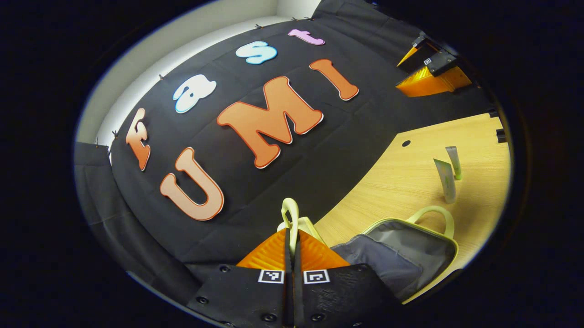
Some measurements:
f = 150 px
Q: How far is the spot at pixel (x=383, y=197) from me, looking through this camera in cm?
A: The camera is 51.7 cm from the spot at pixel (x=383, y=197).
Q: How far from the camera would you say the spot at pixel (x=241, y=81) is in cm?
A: That's 56.4 cm.
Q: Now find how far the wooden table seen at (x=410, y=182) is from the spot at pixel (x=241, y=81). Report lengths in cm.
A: About 91.2 cm apart.
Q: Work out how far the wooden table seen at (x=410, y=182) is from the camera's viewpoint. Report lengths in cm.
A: 44.2 cm from the camera.
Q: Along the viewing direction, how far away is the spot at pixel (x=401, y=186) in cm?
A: Maybe 47.7 cm.
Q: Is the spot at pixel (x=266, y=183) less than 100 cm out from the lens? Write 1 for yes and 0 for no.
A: 1
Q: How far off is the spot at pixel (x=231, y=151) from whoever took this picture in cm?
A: That's 58.8 cm.
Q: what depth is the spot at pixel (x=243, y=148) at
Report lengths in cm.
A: Approximately 59.9 cm.
